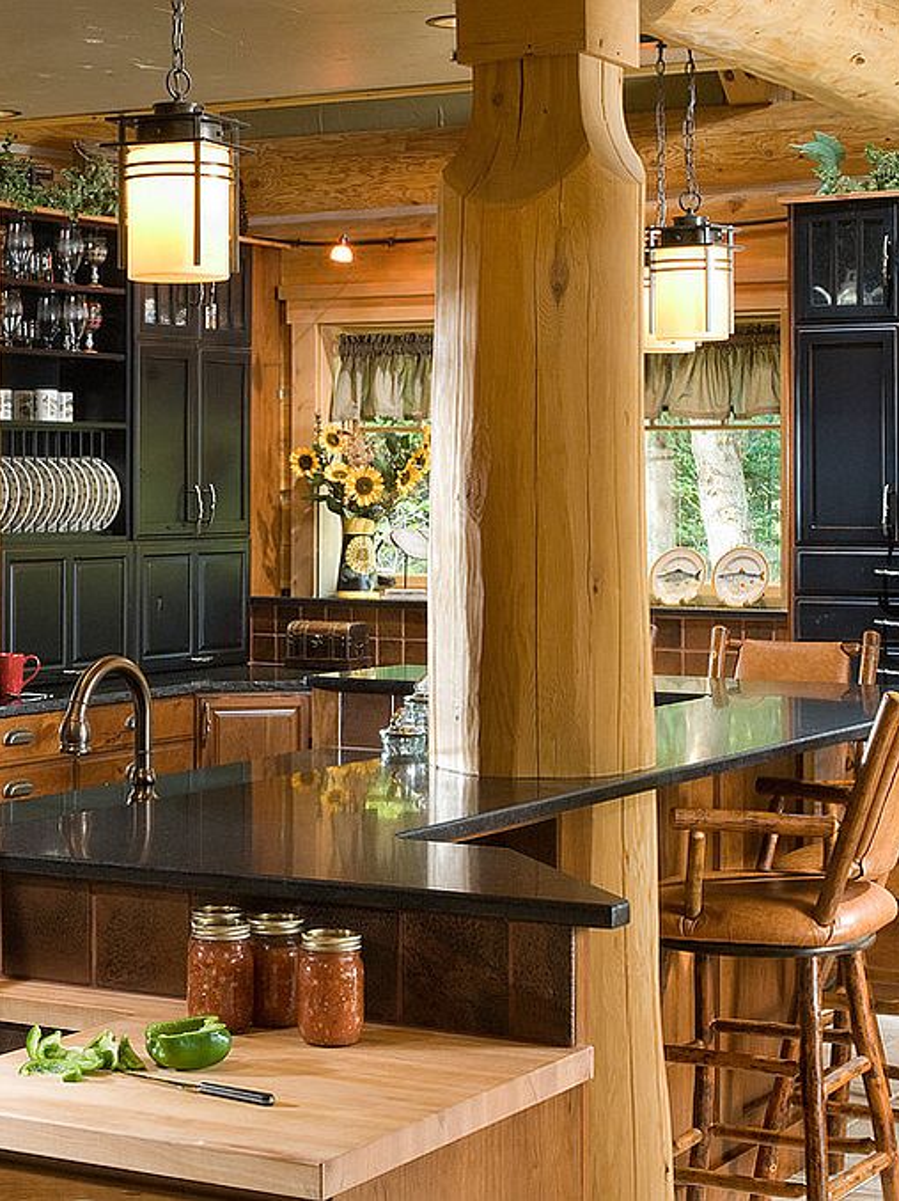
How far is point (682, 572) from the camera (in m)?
8.688
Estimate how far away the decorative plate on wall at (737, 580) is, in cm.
855.5
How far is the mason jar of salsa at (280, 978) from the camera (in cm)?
297.1
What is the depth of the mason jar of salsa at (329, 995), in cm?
284.6
